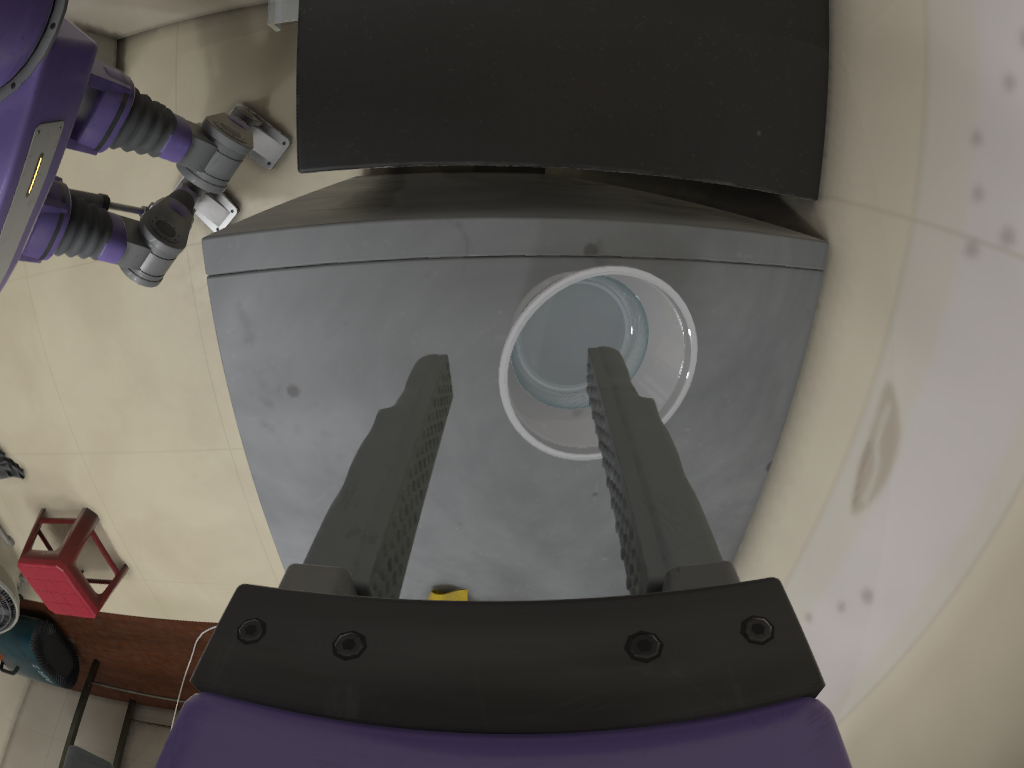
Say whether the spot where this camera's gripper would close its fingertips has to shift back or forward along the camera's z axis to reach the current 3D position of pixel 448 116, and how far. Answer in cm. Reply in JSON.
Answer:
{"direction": "forward", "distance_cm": 9.0}

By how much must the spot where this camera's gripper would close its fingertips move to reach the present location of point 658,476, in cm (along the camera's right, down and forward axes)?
(2.8, 2.3, -7.1)

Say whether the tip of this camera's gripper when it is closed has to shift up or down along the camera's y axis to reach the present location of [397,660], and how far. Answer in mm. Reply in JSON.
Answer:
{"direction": "down", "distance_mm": 38}

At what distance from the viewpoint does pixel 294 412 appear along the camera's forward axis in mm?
302

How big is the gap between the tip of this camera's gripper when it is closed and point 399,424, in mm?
57

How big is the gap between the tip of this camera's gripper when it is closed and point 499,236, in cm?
13.9

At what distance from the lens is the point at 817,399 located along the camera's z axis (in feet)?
1.170

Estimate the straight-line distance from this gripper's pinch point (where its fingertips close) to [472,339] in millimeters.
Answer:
141

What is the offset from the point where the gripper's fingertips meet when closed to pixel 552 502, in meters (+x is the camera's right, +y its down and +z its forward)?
(0.030, 0.098, 0.211)

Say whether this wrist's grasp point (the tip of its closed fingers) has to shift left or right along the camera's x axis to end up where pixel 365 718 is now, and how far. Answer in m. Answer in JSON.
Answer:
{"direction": "left", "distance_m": 0.019}

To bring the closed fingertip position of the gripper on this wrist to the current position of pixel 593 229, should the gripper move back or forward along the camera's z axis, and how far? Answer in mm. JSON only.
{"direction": "forward", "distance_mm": 119}

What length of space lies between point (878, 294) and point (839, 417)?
0.105m

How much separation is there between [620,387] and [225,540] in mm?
1705

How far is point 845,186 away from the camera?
29.6 cm

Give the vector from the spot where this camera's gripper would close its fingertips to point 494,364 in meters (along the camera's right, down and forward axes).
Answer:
(-0.014, -0.009, 0.147)

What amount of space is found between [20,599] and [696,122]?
2967 mm

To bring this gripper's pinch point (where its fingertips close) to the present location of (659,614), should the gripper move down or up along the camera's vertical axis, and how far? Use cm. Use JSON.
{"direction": "down", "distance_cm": 3.4}

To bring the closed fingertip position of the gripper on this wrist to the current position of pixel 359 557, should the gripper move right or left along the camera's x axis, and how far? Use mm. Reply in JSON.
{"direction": "left", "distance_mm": 30}

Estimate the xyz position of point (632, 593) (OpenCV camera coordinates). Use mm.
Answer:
(23, 40, 85)

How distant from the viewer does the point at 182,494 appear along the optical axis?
1.296 m
